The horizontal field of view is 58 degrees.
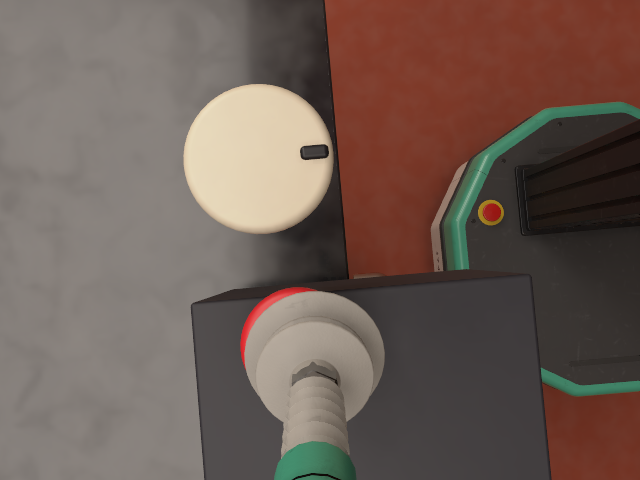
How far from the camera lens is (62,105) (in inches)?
15.56

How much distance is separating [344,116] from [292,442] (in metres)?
1.256

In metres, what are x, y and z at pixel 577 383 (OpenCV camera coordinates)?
(0.473, 0.264, 1.071)

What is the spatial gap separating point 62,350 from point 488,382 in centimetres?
27.8

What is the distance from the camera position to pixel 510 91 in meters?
1.340

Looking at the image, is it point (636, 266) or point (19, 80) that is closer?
point (19, 80)

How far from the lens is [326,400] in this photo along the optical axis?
0.146 metres

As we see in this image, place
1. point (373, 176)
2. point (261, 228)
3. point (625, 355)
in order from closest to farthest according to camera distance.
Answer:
point (261, 228)
point (625, 355)
point (373, 176)

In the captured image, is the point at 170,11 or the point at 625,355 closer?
the point at 170,11

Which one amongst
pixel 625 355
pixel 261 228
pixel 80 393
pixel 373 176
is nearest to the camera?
pixel 261 228

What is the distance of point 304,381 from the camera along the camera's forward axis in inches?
6.16

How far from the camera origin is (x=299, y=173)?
0.801ft

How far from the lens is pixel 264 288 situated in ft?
1.174

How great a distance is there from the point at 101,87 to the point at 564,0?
4.168 feet

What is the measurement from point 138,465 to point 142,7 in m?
0.309

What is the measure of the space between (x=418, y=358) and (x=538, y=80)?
123.9 cm

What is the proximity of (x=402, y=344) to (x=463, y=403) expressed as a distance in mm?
39

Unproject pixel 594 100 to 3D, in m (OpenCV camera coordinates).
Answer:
(0.630, -0.320, 1.338)

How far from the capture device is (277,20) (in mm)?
396

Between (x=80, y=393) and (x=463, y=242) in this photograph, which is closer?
(x=80, y=393)

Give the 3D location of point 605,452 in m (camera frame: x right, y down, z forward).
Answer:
(0.643, 0.479, 1.313)

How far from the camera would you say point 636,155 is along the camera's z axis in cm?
68.8

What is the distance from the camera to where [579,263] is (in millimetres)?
1078
